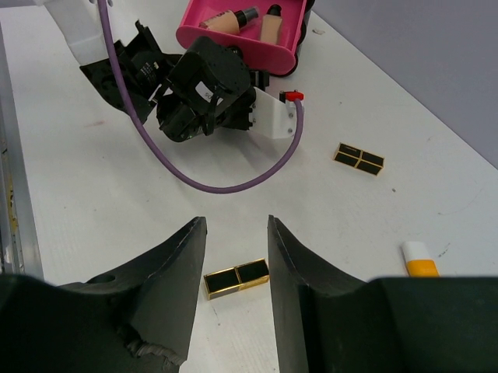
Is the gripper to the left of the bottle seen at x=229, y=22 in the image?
No.
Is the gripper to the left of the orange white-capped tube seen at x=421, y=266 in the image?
Yes.
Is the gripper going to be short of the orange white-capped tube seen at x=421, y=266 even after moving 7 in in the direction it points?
No.
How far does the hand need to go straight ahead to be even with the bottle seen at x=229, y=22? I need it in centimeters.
38 cm.
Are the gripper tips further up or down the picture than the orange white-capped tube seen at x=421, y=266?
Up.
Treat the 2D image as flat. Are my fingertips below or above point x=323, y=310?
Above.
